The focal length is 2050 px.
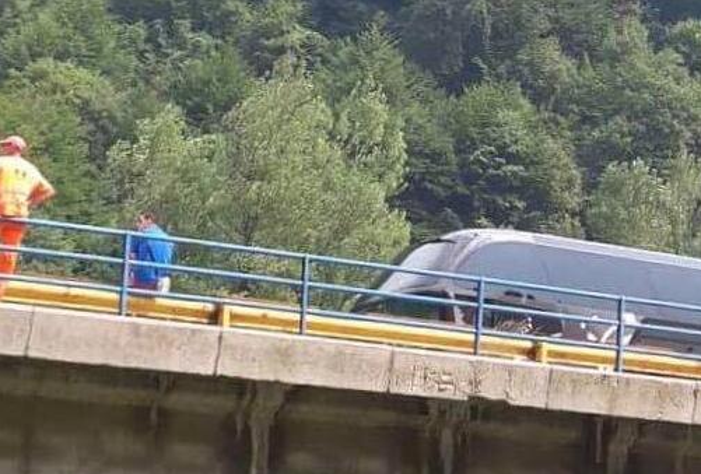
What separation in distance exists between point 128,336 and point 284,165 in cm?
2856

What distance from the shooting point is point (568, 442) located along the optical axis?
21097mm

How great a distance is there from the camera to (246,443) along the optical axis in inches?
761

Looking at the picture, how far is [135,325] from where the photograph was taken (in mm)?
17478

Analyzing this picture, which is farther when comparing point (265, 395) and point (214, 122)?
point (214, 122)

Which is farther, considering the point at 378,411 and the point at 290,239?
the point at 290,239

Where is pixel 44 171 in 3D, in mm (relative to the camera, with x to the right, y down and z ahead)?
(-9752, -2097, 64987)

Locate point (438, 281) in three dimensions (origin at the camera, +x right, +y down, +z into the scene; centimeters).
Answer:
(123, 63, 2860)

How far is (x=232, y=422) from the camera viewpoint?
19.2 meters

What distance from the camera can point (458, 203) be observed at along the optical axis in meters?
79.2

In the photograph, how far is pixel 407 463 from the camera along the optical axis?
795 inches

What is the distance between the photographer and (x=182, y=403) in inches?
745

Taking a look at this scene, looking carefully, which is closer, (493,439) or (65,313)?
(65,313)

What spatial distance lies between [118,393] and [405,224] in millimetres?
31495

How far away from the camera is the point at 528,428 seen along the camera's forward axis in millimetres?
20837

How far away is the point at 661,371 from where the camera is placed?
22535 mm

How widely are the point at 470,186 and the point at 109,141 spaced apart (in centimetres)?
1500

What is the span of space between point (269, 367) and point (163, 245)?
380 centimetres

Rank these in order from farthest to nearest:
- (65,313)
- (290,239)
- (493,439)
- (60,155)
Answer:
(60,155), (290,239), (493,439), (65,313)

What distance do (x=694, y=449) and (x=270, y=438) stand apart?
5004mm

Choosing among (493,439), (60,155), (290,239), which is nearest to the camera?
(493,439)

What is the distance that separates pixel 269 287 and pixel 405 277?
14.6 metres

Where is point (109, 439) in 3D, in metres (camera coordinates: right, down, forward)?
(-2.21, 1.86, 18.68)
